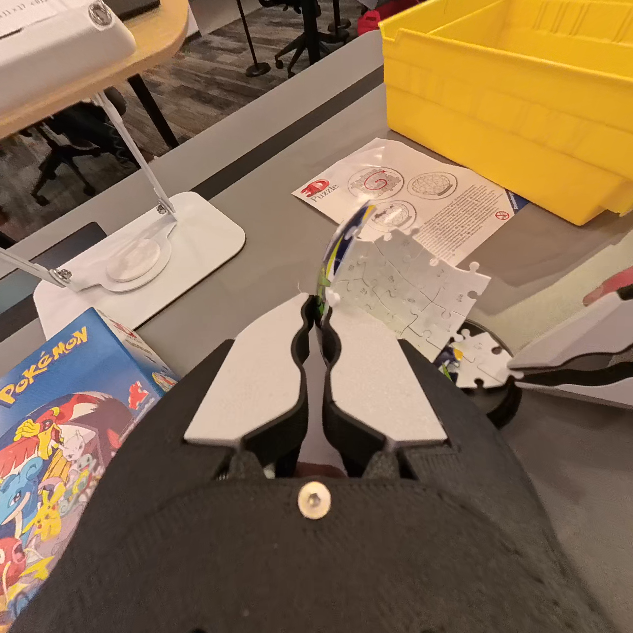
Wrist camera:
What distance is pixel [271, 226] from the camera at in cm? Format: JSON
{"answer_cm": 30.8}
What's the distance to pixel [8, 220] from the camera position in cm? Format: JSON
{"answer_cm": 185.8}
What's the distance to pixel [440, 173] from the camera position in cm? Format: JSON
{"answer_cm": 30.1}
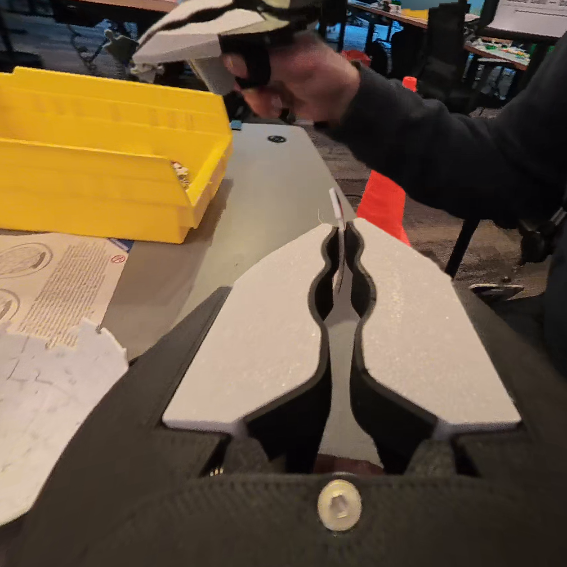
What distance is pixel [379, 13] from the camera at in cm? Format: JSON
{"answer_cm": 344.9}
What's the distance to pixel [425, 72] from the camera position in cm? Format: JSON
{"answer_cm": 235.1}
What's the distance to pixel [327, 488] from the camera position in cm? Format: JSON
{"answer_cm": 5.3}
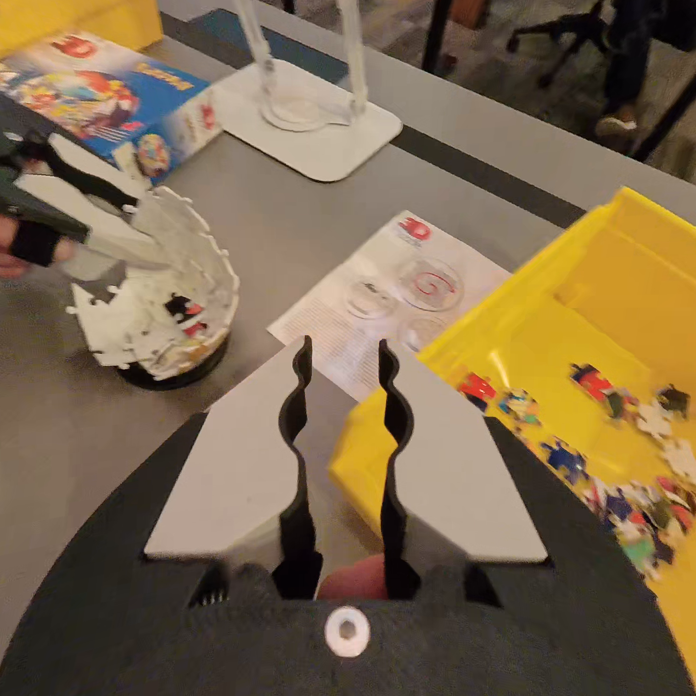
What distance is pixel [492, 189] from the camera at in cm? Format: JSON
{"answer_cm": 44.2}
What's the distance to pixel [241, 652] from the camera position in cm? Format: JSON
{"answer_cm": 4.4}
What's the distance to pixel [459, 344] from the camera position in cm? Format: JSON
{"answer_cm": 22.7}
